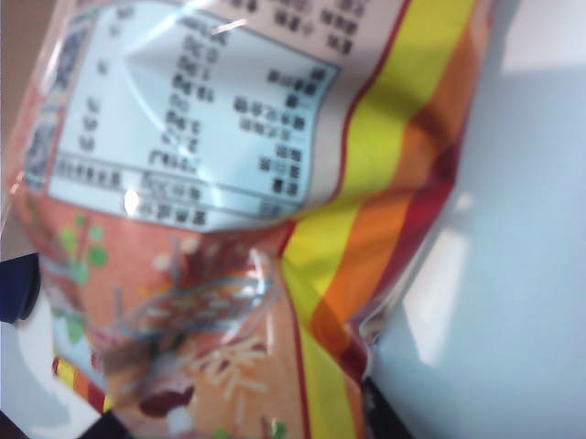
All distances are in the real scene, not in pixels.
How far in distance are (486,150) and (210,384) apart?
0.075 metres

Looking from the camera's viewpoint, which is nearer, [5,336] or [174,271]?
[174,271]

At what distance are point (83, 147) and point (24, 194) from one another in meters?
0.015

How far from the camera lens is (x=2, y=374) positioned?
0.329 m

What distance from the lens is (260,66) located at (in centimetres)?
6.6

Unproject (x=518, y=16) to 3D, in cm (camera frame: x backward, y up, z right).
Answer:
(-8.9, 4.3, 4.7)

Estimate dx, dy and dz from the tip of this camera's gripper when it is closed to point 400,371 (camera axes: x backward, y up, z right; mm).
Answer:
(-12, -3, 35)

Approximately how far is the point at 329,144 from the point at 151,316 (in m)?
0.043

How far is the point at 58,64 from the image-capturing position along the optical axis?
7.1 cm

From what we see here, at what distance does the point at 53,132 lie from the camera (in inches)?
2.72

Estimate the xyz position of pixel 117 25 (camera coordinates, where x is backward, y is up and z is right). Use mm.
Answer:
(-66, 30, -28)

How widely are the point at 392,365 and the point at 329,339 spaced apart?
1.25 inches

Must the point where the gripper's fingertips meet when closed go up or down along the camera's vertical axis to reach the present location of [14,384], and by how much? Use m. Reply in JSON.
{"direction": "down", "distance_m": 0.087}

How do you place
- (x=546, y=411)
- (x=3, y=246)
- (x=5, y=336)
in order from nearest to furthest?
(x=546, y=411) → (x=3, y=246) → (x=5, y=336)

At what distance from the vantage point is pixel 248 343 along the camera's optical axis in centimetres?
7.3

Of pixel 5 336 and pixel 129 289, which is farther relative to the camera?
pixel 5 336

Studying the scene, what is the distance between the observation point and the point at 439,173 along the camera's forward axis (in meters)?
0.095

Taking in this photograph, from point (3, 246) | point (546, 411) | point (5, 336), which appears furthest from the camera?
point (5, 336)

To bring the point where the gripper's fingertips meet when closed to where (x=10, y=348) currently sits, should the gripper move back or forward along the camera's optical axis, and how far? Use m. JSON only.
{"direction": "forward", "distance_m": 0.220}

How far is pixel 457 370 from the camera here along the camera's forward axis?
0.099m

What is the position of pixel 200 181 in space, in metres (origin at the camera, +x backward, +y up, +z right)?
(-0.066, 0.006, -0.016)

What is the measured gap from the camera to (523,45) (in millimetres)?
89

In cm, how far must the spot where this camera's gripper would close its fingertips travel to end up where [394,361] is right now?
3.6

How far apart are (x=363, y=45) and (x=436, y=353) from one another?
0.073 metres

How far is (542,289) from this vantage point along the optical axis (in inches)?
3.43

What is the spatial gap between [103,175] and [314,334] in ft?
0.160

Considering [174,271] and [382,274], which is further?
[382,274]
